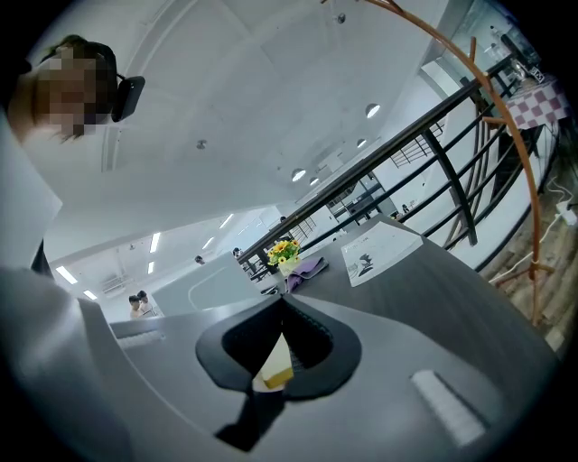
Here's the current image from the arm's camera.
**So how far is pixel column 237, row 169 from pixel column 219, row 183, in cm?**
roughly 73.5cm

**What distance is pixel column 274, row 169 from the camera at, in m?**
About 4.395m.

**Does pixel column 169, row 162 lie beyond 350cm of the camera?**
no

